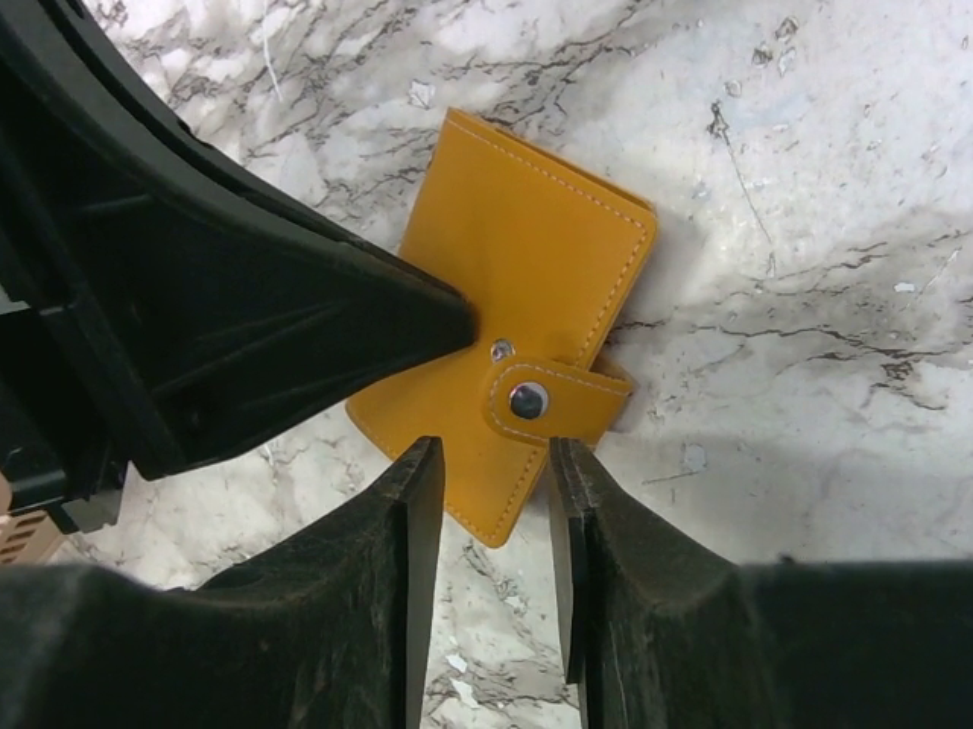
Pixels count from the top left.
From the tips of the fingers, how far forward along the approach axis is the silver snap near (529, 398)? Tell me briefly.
About 0.7 inches.
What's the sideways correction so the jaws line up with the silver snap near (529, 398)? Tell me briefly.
Looks like 0.3 inches right.
